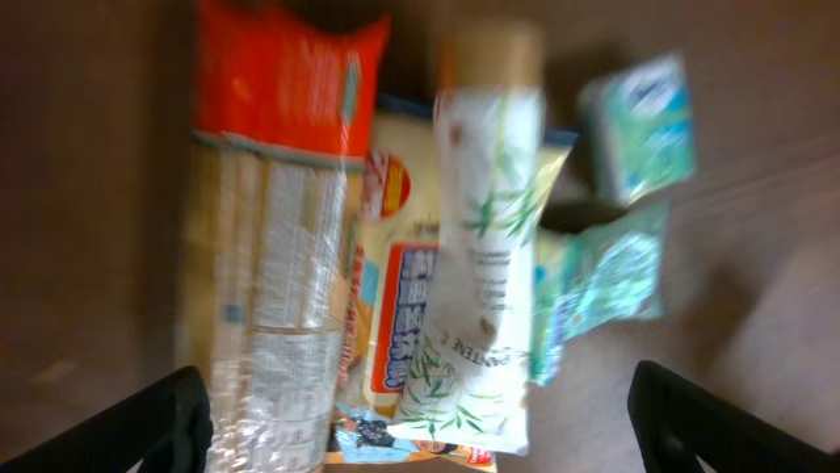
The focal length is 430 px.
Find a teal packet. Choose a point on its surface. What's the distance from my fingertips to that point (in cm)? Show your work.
Where the fingertips would meet: pixel (418, 388), depth ≈ 9.5 cm
Teal packet: pixel (634, 103), depth ≈ 23.4 cm
Ahead = object depth - fingertip depth = 23.4 - 9.5 = 13.9 cm
Right of the fingertips ≈ 11.8 cm
Down from the fingertips ≈ -10.8 cm
Distance = sqrt(ahead^2 + right^2 + down^2) = sqrt(13.9^2 + 11.8^2 + (-10.8)^2) = 21.2 cm
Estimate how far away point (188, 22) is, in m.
0.200
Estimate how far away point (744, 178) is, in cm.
30.8
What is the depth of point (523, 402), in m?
0.218
